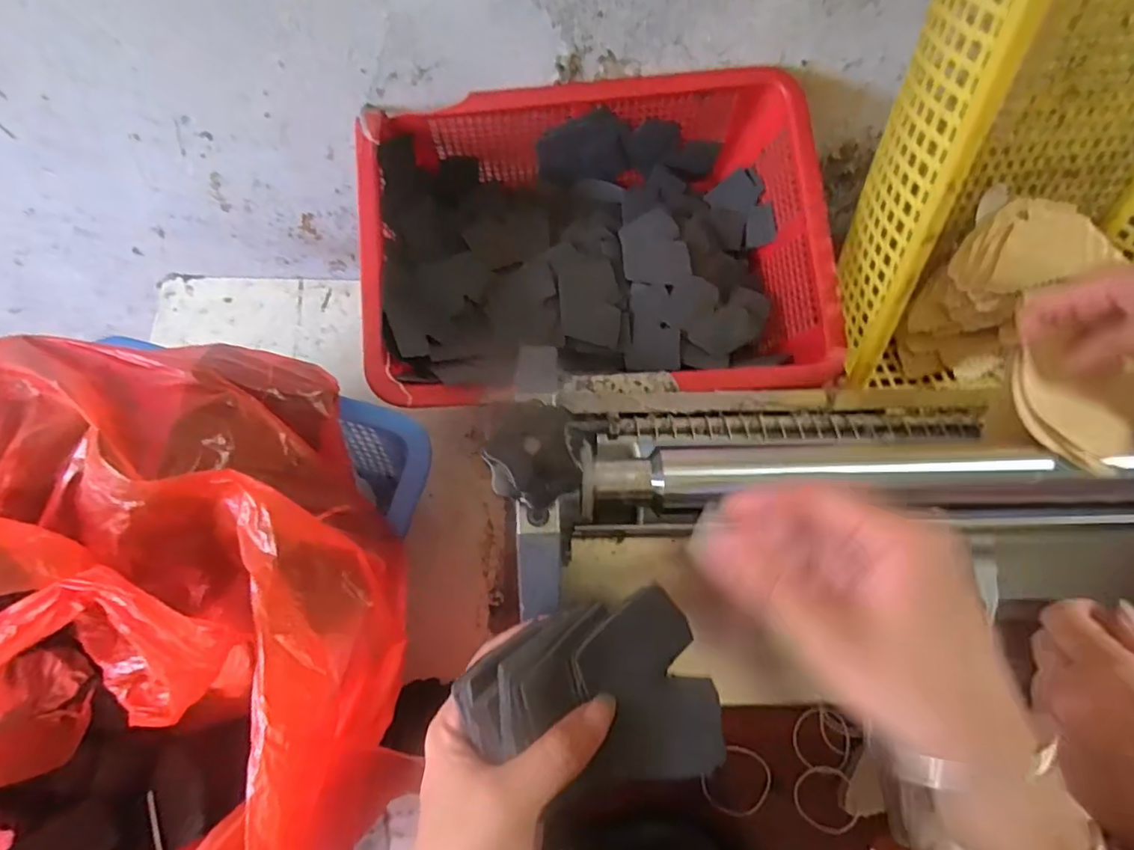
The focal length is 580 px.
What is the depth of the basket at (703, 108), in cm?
52.3
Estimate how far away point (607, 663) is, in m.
0.23
